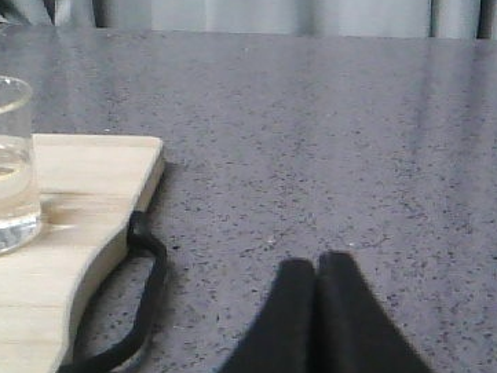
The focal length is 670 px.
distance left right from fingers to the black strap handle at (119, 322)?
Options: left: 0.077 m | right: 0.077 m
left: 0.077 m
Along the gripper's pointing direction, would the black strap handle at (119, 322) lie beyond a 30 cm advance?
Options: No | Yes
No
